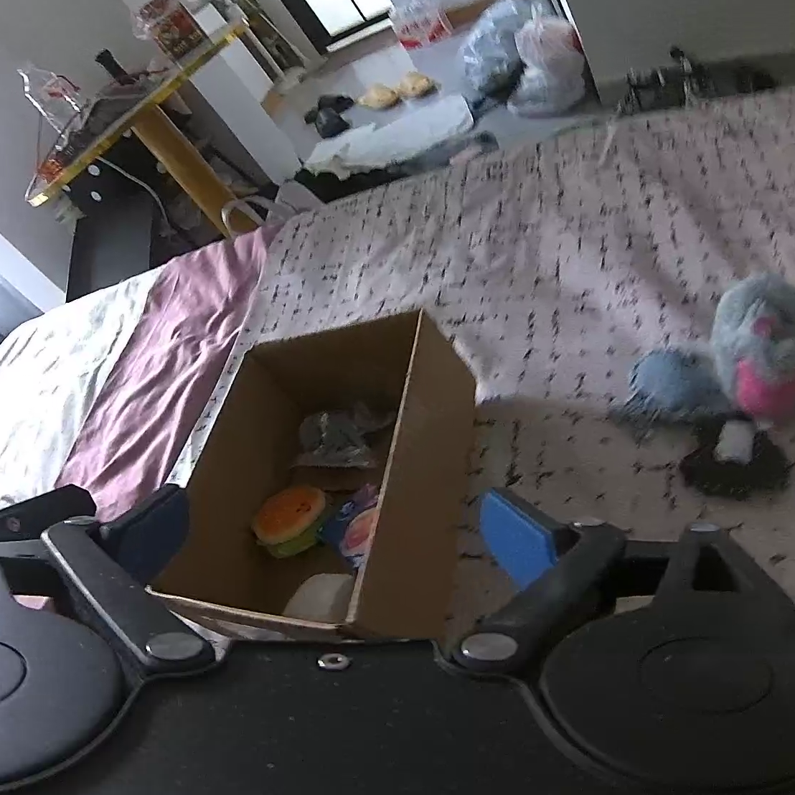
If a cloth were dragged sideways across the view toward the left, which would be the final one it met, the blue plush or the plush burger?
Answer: the plush burger
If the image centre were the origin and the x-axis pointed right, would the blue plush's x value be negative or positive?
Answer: positive
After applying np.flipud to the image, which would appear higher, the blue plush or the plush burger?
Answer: the plush burger
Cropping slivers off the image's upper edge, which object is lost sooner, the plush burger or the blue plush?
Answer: the blue plush
